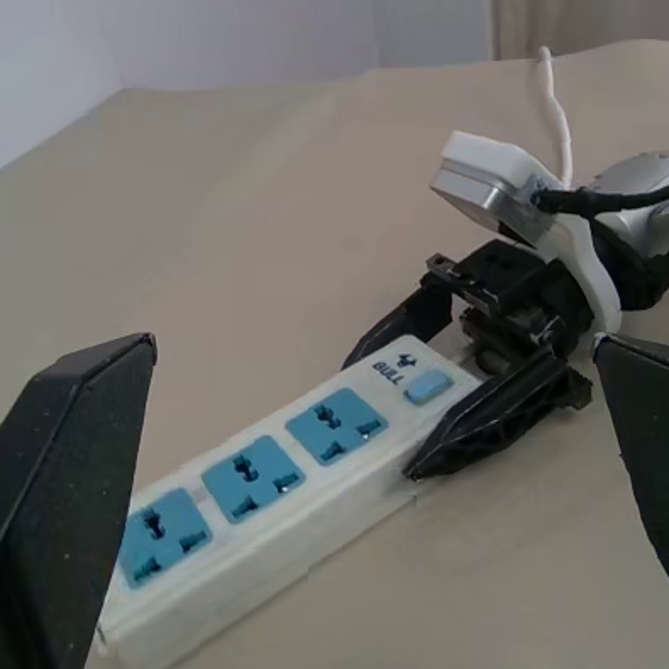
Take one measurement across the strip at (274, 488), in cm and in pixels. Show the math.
Actual size ≈ 6.5 cm
Edges: (237, 433), (322, 560)
Apparent size = √((322 − 237)² + (560 − 433)²) = 153 px
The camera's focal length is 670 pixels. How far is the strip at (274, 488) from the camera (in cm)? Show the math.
Depth = focal length × actual size ÷ apparent size = 670 × 6.5 ÷ 153 = 28.5 cm
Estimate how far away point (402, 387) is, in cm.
30.0
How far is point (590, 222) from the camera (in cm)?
29.3
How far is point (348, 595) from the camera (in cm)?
26.0
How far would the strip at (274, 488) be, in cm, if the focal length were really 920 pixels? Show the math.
Depth = focal length × actual size ÷ apparent size = 920 × 6.5 ÷ 153 = 39.1 cm
